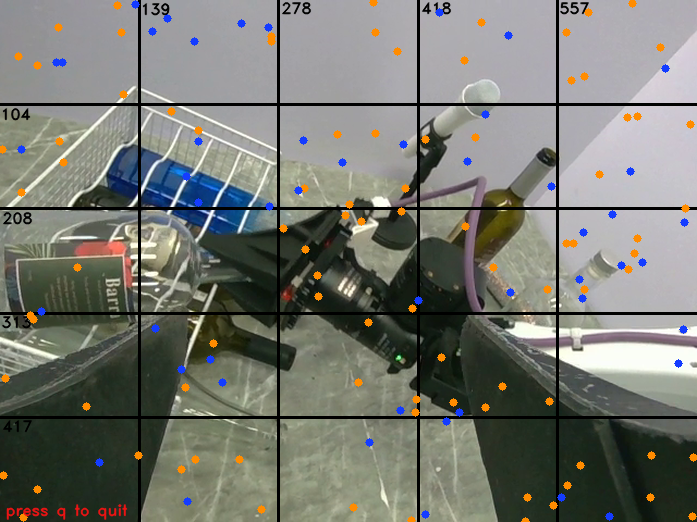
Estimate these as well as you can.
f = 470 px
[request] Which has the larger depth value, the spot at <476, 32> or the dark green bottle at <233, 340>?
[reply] the spot at <476, 32>
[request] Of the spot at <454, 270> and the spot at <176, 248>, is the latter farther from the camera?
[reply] nope
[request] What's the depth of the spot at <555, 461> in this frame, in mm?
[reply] 91 mm
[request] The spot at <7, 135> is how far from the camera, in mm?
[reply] 641 mm
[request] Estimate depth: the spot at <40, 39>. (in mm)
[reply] 619 mm
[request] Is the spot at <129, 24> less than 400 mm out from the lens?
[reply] nope
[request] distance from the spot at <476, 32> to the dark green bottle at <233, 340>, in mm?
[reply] 624 mm
